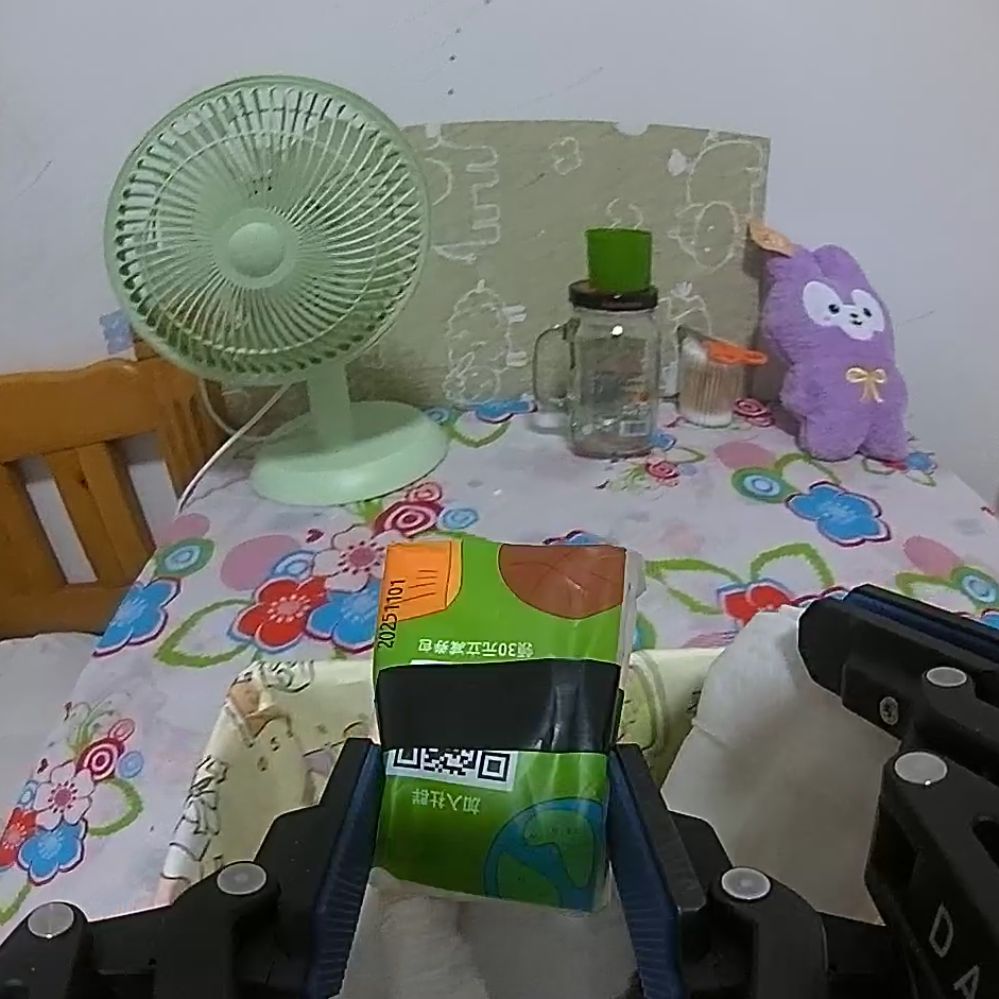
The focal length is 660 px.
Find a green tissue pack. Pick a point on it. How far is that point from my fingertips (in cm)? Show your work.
Where the fingertips would meet: pixel (485, 758), depth ≈ 13.1 cm
Green tissue pack: pixel (500, 649), depth ≈ 12.3 cm
Forward = object depth - fingertip depth = 12.3 - 13.1 = -0.8 cm
Right of the fingertips ≈ 0.3 cm
Down from the fingertips ≈ -2.3 cm
Straight-line distance = sqrt(forward^2 + right^2 + down^2) = sqrt((-0.8)^2 + 0.3^2 + (-2.3)^2) = 2.5 cm
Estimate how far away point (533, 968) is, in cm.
21.0
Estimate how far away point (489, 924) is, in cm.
22.6
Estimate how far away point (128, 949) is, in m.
0.07
